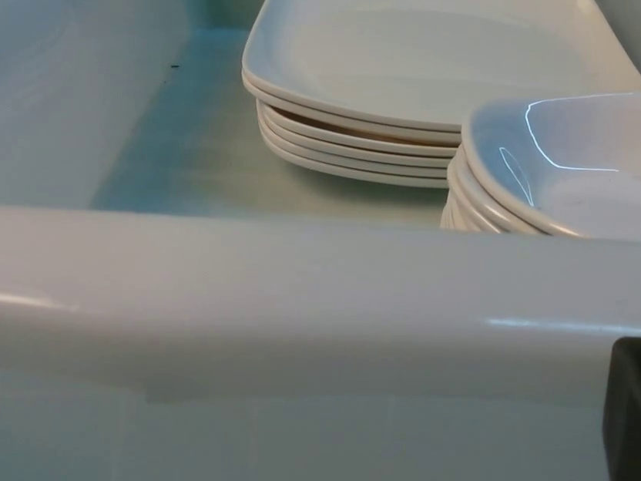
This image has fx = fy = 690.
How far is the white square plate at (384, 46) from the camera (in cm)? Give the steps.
Real span ≈ 24.0 cm
Edge pixels: (251, 34), (632, 64)
Apparent span = √((632 - 251)² + (64 - 34)²) = 382 px
Distance from the camera = focal length · real span / apparent span = 690 · 24.0 / 382 = 43.4 cm
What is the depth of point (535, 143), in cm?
29.6
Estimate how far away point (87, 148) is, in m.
0.384
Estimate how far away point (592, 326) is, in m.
0.118
